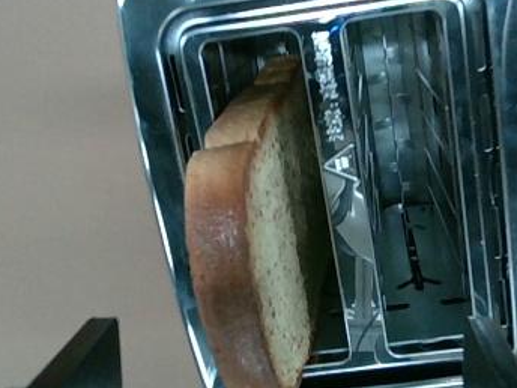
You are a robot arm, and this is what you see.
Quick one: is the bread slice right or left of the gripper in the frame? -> Left.
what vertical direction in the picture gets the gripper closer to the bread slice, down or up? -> Up.
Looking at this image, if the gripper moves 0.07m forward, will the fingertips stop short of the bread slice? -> No.
